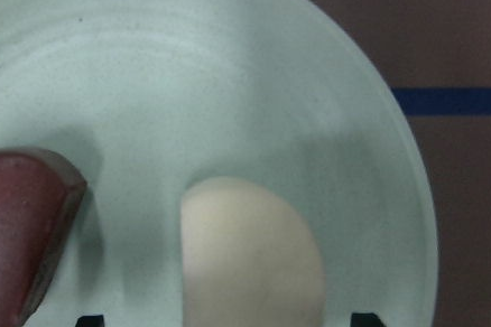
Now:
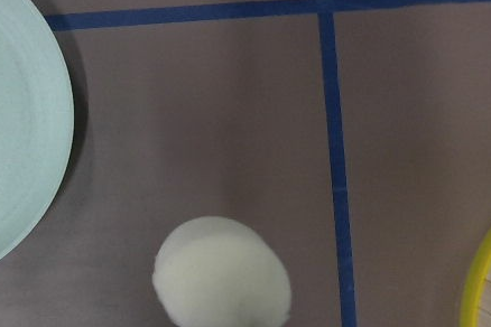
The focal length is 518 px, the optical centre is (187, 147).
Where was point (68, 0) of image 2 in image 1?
[399, 62]
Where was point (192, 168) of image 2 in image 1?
out of view
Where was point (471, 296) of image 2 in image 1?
out of view
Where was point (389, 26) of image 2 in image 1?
out of view
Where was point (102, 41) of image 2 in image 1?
[452, 136]
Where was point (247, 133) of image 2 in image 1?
out of view
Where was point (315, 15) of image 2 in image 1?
out of view
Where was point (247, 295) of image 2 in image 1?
out of view
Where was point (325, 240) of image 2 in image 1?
out of view
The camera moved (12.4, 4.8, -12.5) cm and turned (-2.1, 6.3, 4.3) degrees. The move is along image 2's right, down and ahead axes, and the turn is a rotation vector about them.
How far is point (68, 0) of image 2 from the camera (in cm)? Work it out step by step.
Match in image 1: (399, 62)
Lens distortion: small
Corrected for the turn = (399, 62) rotated by (2.1, -6.3, -4.3) degrees = (329, 33)
Disparity in x = 329 - 68 = 261 px
Pixels from centre = 329 - 187 = 142 px
Depth = (focal length * move right - pixels from centre * move ahead) / disparity = (518 * 12.4 - 142 * (-12.5)) / 261 = (6423.2 - (-1775)) / 261 = 8198.2 / 261 = 31.4 cm
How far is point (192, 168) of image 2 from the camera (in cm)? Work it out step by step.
Match in image 1: out of view, so can't triangulate
Depth ~ 32.3 cm
